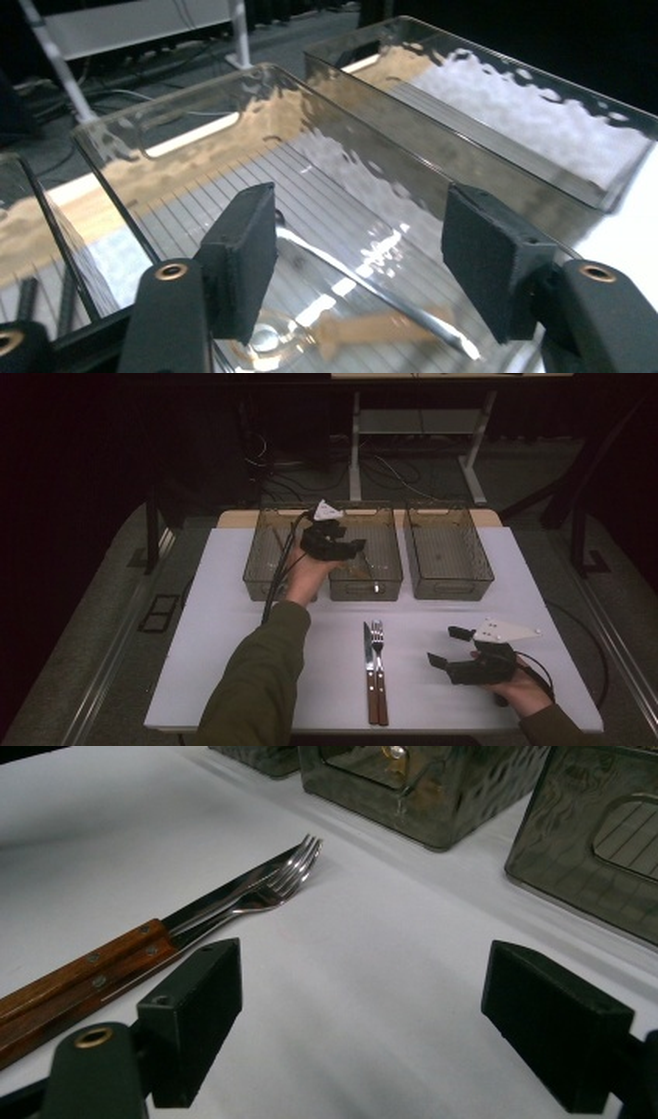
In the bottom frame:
Of the surface at (297, 777) and the fork located at (270, 890), the one in front from the camera's view is the fork located at (270, 890).
The surface at (496, 964) is at a depth of 0.09 meters.
The knife located at (218, 899) appears at a camera distance of 0.20 meters.
The knife located at (218, 899) and the fork located at (270, 890) are 0.03 meters apart.
